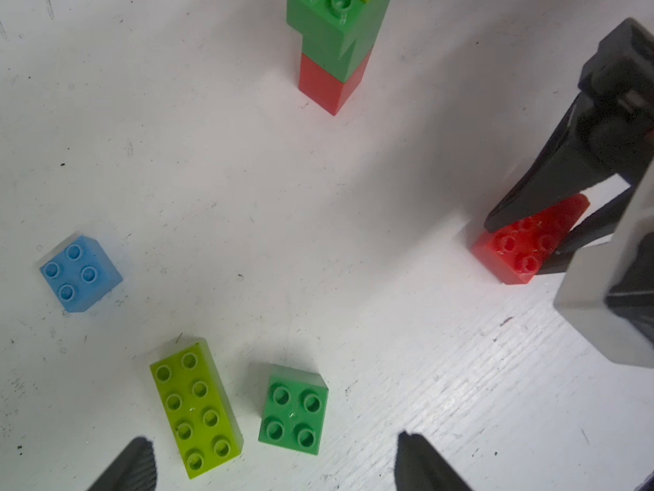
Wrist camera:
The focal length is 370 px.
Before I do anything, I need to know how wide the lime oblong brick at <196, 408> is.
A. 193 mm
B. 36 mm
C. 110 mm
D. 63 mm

B.

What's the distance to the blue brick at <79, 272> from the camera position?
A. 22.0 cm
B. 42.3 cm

A.

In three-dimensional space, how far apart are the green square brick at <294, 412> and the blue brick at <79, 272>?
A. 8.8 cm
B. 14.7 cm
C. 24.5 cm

B.

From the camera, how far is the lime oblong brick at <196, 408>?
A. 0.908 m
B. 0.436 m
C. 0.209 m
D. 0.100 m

C.

